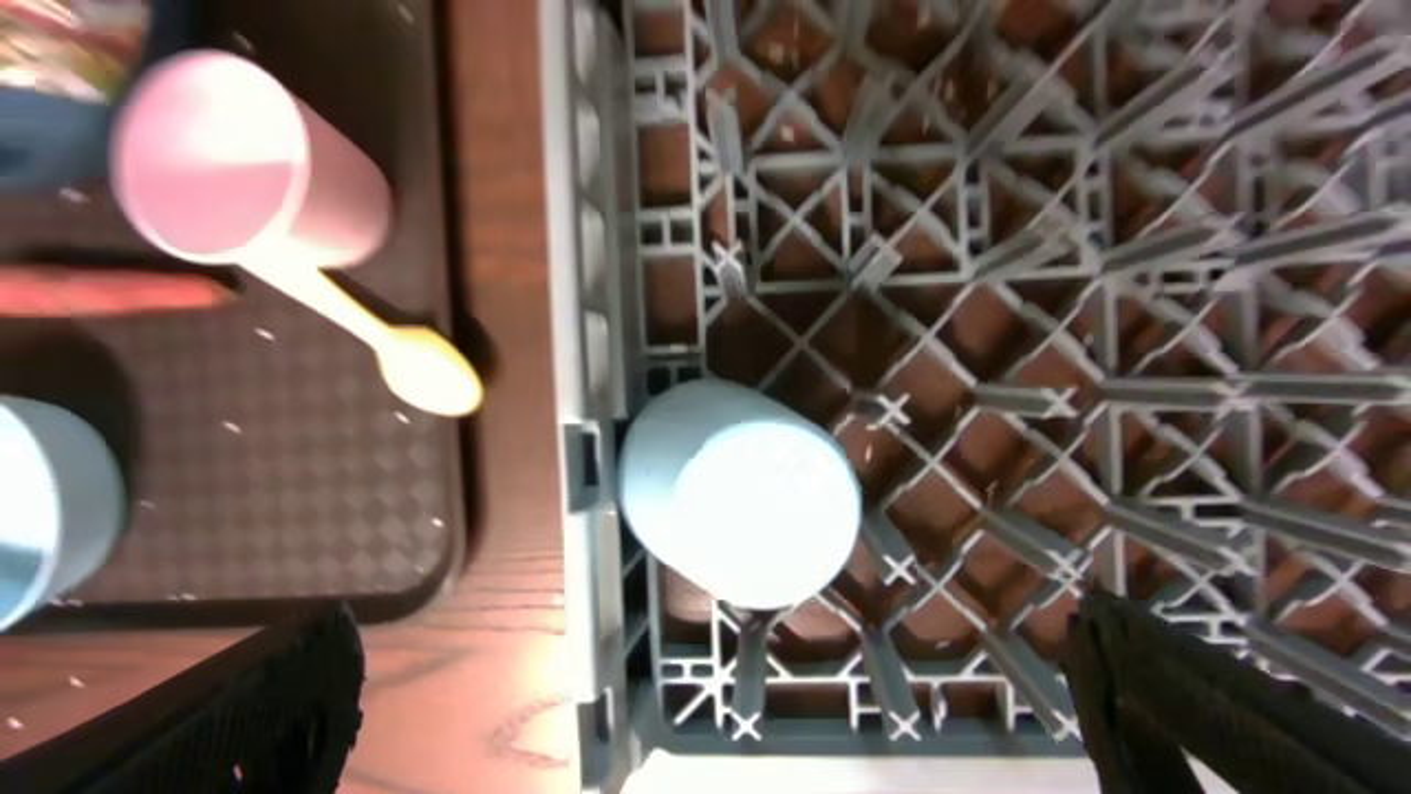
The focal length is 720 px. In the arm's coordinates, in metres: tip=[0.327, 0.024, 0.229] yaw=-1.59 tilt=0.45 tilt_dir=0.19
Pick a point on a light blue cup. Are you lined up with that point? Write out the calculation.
Light blue cup: at (737, 481)
Spot straight below the gripper: (738, 520)
Gap right in the picture ≈ 0.000 m
Gap up in the picture ≈ 0.011 m
Picture right, in the arm's axes = (cos(yaw), sin(yaw)) = (cos(-1.59), sin(-1.59)) = (-0.019, -1.000)
Picture up, in the arm's axes = (-sin(yaw), cos(yaw)) = (1.000, -0.019)
Move = gap right * picture right + gap up * picture up = 0.000 * (-0.019, -1.000) + 0.011 * (1.000, -0.019) = (0.011, 0.000) m
Goal = tip + move = (0.327, 0.024) + (0.011, 0.000) = (0.338, 0.024) m
Distance to move = sqrt(0.011^2 + 0.000^2) = 0.011 m
Lined up (within 0.02 m)? 0.011 < 0.02, so yes
